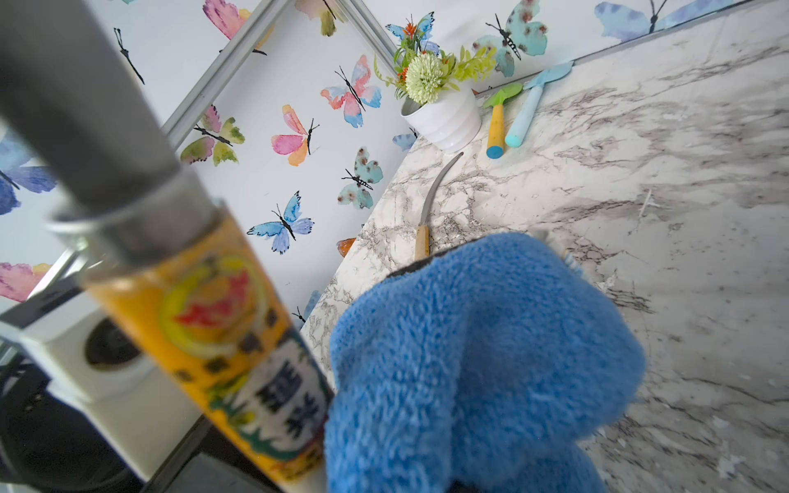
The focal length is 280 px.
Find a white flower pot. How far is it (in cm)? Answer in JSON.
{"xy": [448, 120], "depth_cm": 48.2}
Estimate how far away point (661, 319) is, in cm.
21.2
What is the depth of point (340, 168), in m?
0.687
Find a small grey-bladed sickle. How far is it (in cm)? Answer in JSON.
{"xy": [434, 187], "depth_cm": 52.6}
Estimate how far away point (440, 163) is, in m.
0.562
